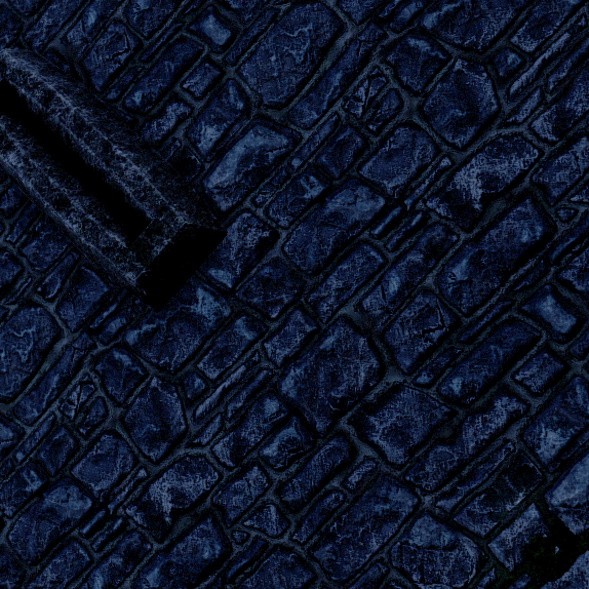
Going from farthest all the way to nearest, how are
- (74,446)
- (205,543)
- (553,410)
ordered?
1. (74,446)
2. (205,543)
3. (553,410)

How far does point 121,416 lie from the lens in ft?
9.30

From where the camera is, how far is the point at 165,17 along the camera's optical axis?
297 centimetres

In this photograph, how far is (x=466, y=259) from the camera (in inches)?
96.1

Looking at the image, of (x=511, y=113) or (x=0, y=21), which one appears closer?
(x=511, y=113)

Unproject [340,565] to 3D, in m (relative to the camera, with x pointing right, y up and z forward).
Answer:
(0.36, -2.10, 2.47)

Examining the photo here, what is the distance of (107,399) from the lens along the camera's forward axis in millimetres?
2864

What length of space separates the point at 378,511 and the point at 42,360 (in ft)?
10.2

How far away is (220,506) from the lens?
104 inches

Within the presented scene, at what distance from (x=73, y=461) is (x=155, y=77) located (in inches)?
134

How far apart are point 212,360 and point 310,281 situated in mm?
1035

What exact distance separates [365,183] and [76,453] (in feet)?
11.0

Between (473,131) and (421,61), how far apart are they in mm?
702

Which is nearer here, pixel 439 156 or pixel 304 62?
pixel 439 156

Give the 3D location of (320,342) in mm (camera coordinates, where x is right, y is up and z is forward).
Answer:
(212, -382, 2590)

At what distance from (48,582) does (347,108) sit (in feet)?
15.5

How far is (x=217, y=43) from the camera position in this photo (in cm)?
287

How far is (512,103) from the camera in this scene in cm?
245

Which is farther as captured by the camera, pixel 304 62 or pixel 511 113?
pixel 304 62

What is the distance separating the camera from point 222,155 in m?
2.81

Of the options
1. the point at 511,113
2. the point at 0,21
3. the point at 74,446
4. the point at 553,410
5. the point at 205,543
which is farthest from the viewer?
the point at 0,21

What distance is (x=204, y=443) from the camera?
2700mm

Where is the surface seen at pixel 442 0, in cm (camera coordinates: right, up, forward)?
(116, 229, 258)
